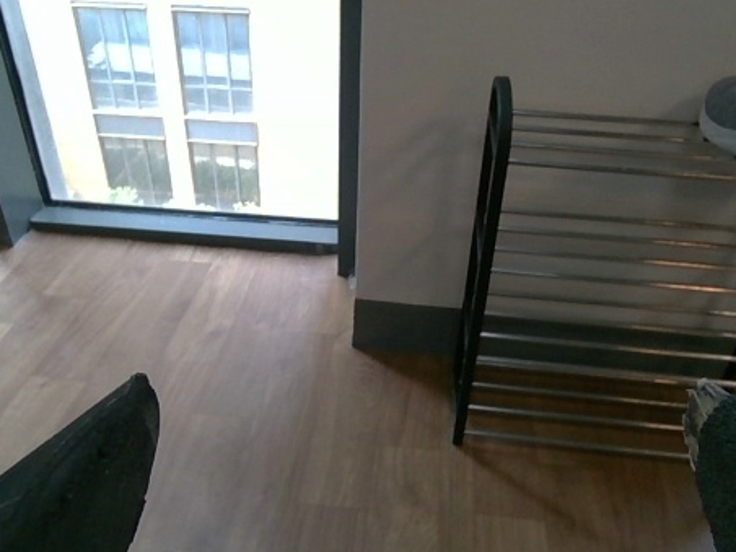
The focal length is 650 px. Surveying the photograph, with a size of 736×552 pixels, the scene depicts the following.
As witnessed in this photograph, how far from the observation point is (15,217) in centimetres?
152.3

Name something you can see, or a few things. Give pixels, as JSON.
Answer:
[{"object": "shoe rack", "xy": [601, 336]}]

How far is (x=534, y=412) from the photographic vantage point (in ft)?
3.244

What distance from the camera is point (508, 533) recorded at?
2.777 feet

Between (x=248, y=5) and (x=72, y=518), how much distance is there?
4.612ft

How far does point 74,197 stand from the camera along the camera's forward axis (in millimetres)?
1639

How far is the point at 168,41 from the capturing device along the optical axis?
4.602ft

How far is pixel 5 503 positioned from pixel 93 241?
1.542 m

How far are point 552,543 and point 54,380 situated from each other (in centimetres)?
81.8

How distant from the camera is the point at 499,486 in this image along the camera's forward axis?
2.963ft

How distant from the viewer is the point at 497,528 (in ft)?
2.797

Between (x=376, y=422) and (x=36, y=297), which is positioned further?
(x=36, y=297)

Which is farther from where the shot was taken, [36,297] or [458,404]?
[36,297]

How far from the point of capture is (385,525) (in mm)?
854

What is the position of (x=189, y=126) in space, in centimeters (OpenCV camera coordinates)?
(-41.7, -35.0, 150.3)

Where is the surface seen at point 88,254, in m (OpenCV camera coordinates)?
(-0.624, -0.047, 1.438)

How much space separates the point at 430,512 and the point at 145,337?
613mm
